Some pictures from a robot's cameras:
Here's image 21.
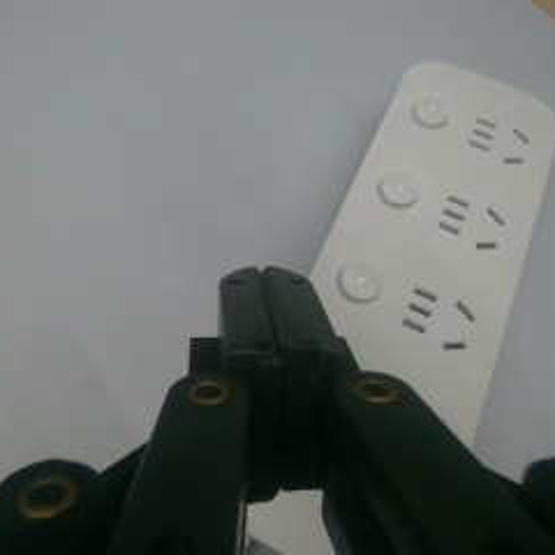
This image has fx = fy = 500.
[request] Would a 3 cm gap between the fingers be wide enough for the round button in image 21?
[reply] Yes
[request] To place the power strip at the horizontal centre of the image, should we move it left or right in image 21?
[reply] Left
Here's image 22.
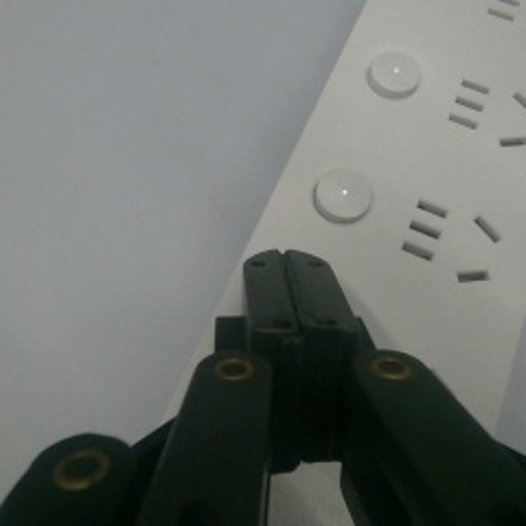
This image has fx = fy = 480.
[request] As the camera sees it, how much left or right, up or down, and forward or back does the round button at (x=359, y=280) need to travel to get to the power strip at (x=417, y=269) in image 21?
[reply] Right: 2.1 cm / up: 0.4 cm / forward: 0.4 cm
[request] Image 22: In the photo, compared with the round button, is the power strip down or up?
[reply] Down
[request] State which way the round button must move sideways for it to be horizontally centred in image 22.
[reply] Left
